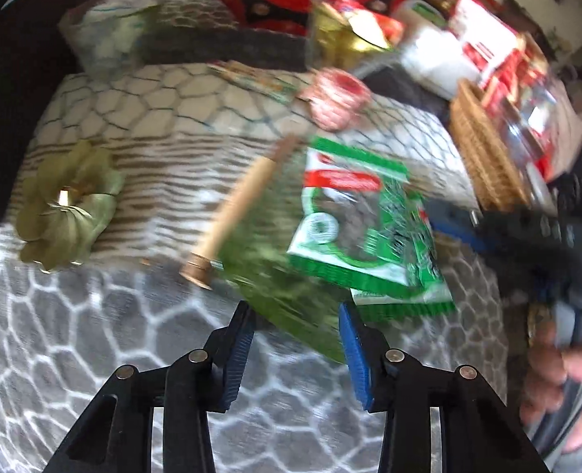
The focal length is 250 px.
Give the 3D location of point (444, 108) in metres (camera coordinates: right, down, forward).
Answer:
(0.246, -0.212, 0.317)

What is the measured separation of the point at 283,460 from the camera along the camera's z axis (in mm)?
97

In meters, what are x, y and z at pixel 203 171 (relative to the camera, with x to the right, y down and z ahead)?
(-0.053, -0.039, 0.143)

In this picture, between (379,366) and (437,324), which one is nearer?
(379,366)

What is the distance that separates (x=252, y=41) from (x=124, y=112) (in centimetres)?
16.2

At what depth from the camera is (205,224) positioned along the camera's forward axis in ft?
0.43

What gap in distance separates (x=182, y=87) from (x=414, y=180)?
21.3 cm

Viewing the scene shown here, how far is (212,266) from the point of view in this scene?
0.12 meters

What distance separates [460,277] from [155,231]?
0.23m

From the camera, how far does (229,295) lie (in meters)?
0.12

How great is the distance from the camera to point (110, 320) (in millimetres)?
97

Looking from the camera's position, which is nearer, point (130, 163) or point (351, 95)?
point (130, 163)

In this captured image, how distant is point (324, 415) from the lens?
0.11 metres

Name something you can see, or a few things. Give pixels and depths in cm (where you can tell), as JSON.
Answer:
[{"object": "wicker basket", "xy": [486, 153], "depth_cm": 20.3}, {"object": "brass flower-shaped dish", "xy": [67, 217]}, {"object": "green snack packets", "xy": [360, 227], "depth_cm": 13.0}, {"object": "honeycomb-patterned cloth", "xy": [94, 332], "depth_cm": 9.1}, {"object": "pink wrapped sweet", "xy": [338, 96], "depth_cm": 16.1}, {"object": "green glass dish", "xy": [282, 292]}]

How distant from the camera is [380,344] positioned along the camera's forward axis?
82 mm

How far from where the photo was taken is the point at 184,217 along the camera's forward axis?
129 mm

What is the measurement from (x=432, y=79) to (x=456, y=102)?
0.09 metres

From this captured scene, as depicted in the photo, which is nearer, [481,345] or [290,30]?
[481,345]
